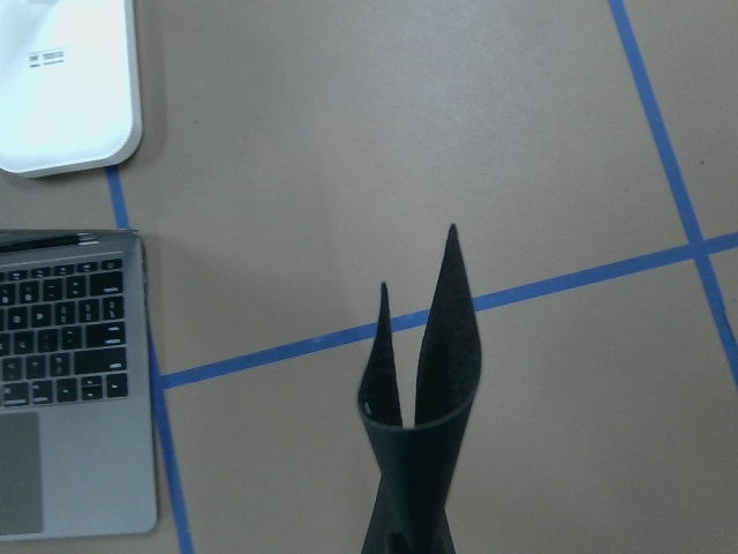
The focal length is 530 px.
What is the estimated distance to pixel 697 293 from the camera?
356mm

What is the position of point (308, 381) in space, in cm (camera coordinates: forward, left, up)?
(37.6, 4.3, -7.5)

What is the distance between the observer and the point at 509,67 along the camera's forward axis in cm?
38.7

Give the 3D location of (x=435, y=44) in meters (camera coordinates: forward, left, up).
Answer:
(0.395, -0.049, 0.171)

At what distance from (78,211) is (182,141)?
3.83 inches

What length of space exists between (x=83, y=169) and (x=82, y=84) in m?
0.06

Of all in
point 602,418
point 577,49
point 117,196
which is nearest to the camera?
point 602,418

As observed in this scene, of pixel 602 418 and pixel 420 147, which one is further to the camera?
pixel 420 147

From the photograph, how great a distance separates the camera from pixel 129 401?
0.38m

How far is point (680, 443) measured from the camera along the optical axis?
0.35 metres

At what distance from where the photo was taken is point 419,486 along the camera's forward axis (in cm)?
8.4

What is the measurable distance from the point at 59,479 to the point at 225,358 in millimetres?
147

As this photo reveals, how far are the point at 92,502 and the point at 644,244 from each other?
0.42m

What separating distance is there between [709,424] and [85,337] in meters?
0.43

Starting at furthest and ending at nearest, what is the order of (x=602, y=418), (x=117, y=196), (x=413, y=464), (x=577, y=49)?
1. (x=117, y=196)
2. (x=577, y=49)
3. (x=602, y=418)
4. (x=413, y=464)

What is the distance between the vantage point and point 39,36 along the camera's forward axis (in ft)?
1.34

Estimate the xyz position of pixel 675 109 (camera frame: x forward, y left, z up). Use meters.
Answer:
(0.371, -0.214, 0.116)

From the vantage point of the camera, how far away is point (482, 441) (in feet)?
1.18

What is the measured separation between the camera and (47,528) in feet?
1.24

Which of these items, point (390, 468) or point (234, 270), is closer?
point (390, 468)

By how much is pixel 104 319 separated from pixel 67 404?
0.07 metres

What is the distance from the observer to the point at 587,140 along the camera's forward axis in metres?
0.38

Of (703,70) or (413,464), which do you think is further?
(703,70)
